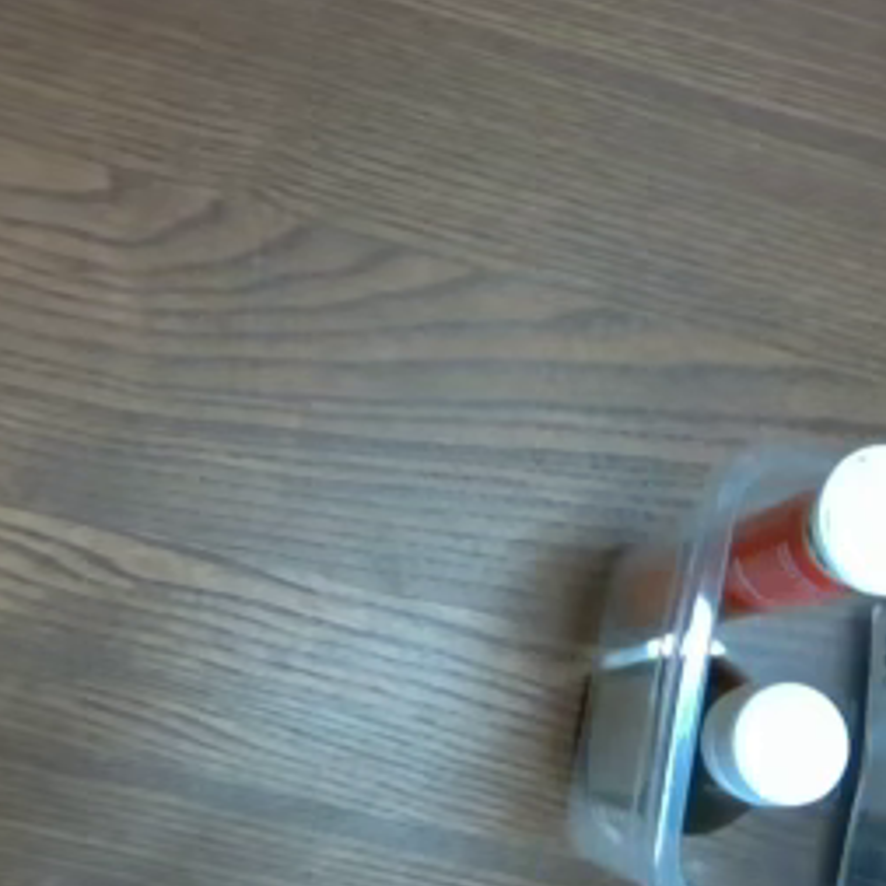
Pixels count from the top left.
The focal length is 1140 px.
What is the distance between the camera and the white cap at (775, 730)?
27.3 centimeters.
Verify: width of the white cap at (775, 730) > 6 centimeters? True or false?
False.
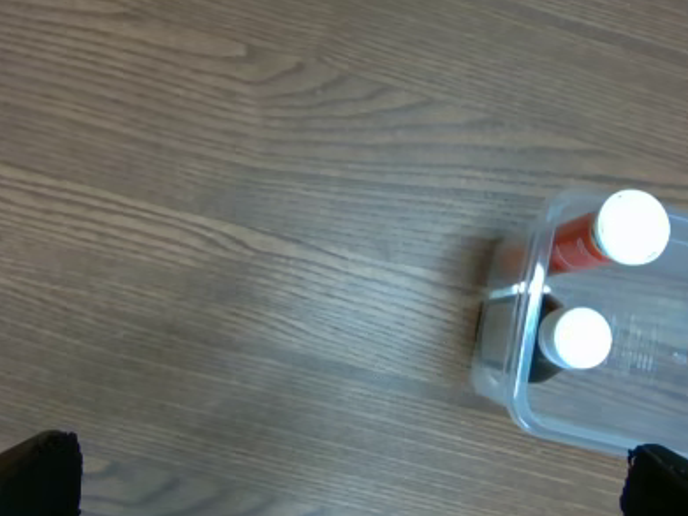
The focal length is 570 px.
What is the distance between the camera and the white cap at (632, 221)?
25.7 centimeters.
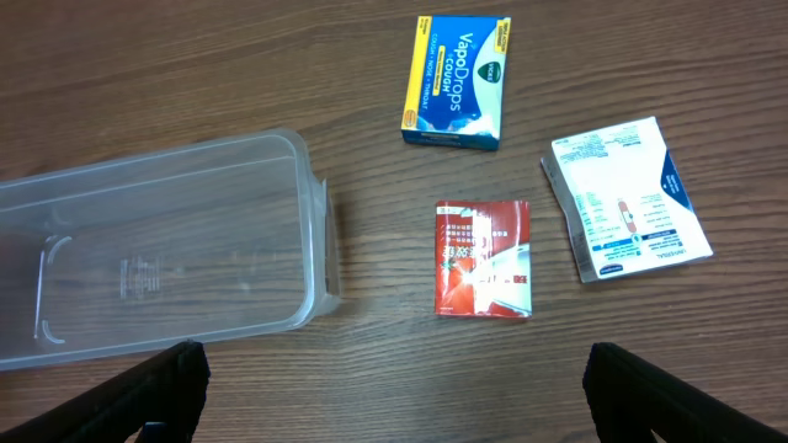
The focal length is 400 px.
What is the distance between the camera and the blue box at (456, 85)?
33.2 centimeters.
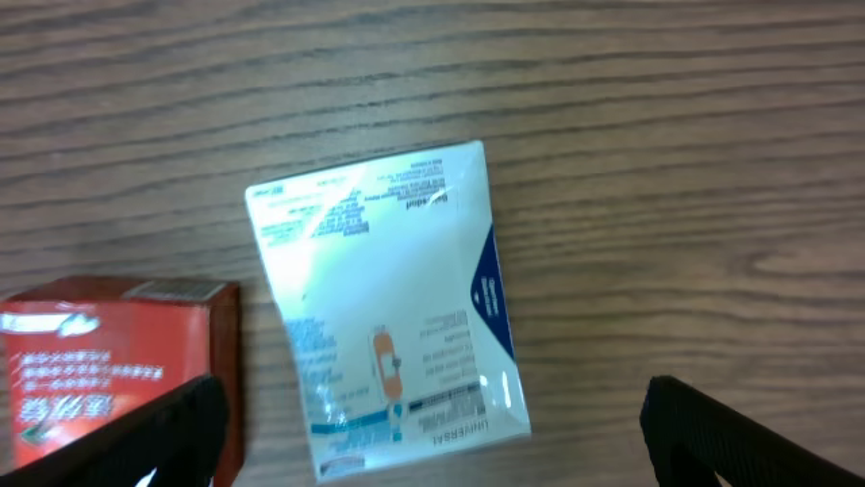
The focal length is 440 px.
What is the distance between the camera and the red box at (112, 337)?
15.5 centimeters.
